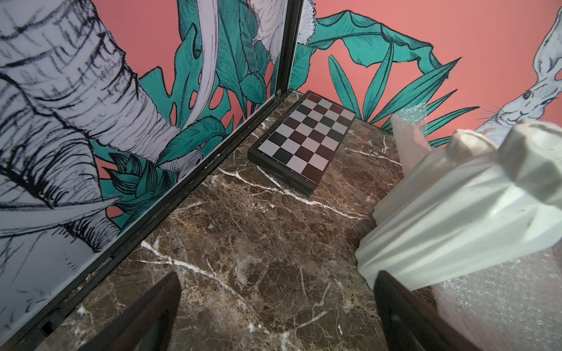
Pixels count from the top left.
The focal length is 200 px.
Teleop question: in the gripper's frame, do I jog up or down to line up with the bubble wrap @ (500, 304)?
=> Down.
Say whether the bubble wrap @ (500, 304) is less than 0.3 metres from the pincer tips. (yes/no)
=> No.
